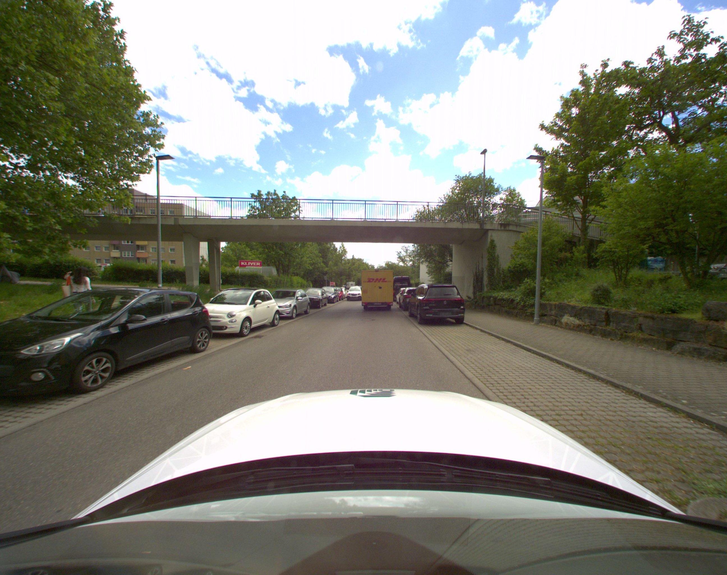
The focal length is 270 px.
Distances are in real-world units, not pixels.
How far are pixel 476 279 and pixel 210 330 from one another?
1657 centimetres

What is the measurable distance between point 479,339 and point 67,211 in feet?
55.7

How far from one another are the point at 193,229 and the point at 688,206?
811 inches

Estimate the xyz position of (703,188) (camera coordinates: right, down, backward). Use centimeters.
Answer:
(804, -230, -653)

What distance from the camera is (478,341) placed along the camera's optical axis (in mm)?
7277

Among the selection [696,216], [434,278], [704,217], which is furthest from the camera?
[434,278]

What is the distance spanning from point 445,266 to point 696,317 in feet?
80.1

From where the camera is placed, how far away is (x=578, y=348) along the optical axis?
609cm

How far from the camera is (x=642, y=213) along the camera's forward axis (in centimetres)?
771

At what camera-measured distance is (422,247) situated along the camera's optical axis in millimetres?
25214

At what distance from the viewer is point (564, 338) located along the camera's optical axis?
724 cm

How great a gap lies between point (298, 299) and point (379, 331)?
6357 millimetres

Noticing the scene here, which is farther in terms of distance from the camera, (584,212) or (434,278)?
(434,278)

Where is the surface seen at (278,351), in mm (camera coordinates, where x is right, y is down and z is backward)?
(-2176, 1569, -6585)

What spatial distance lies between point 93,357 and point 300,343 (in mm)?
4167

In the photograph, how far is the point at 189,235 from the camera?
1646 centimetres

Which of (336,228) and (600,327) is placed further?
(336,228)

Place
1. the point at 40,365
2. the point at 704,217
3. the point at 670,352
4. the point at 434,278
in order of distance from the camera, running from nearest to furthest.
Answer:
the point at 40,365 < the point at 670,352 < the point at 704,217 < the point at 434,278

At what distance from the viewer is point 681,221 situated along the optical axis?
742 cm

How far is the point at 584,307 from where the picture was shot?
8.41m

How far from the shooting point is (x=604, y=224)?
906 cm

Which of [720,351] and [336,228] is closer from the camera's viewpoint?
[720,351]

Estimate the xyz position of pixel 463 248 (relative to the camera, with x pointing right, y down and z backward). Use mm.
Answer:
(7310, -2859, -20990)
